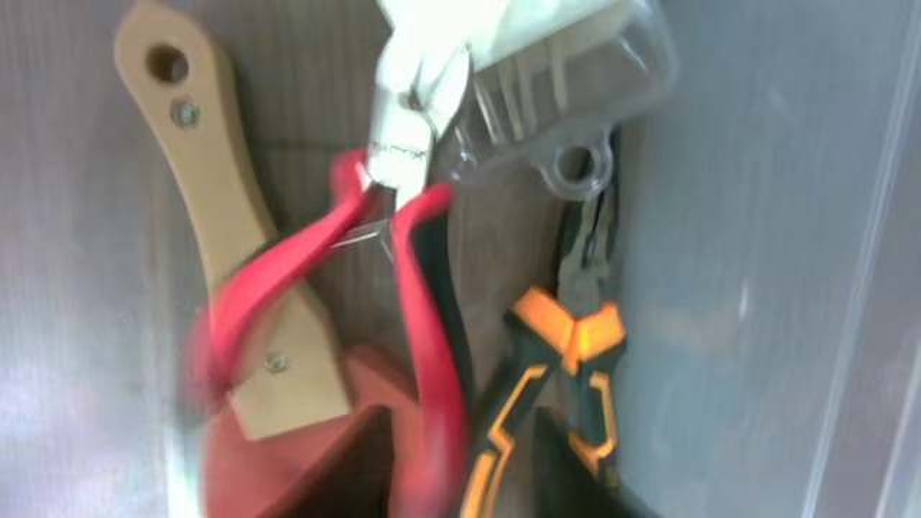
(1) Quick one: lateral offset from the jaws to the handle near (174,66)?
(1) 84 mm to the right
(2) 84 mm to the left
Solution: 2
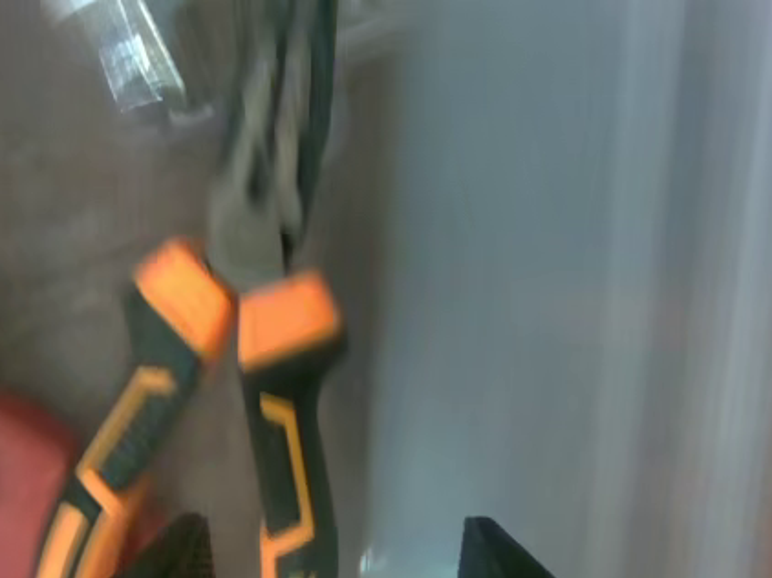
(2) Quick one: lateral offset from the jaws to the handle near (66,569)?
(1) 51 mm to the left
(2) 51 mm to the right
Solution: 1
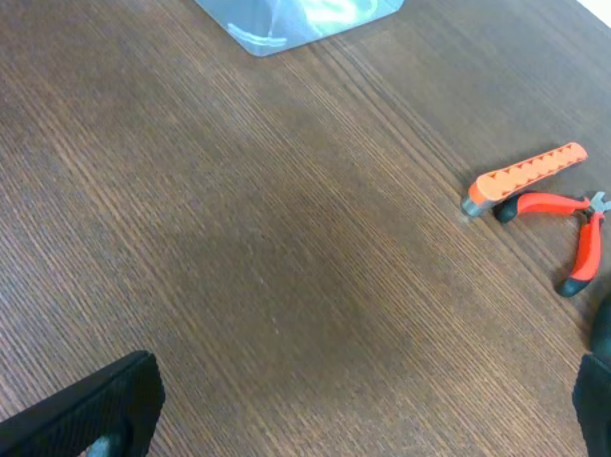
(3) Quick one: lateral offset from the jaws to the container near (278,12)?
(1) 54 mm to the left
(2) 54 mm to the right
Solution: 1
